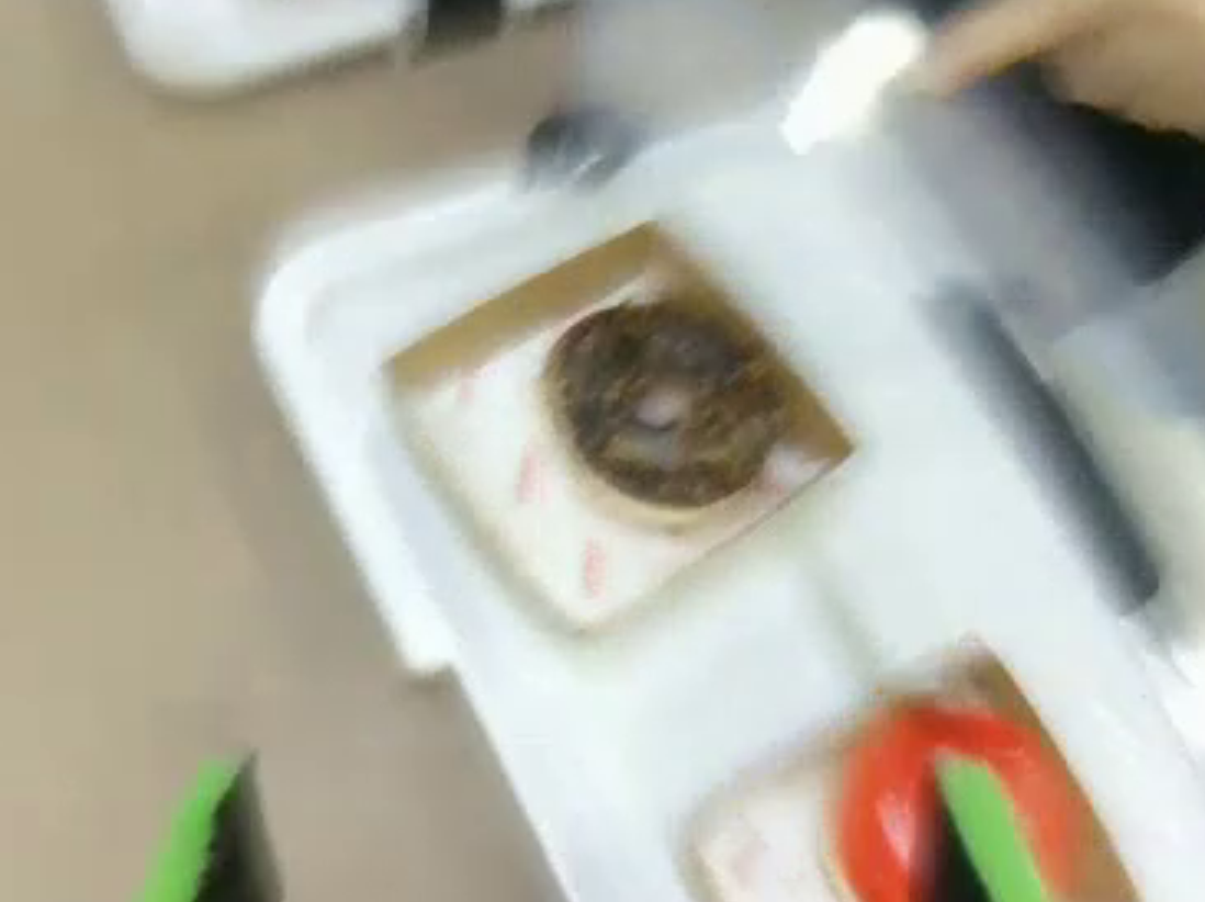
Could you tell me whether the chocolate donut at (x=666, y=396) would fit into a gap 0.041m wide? No.
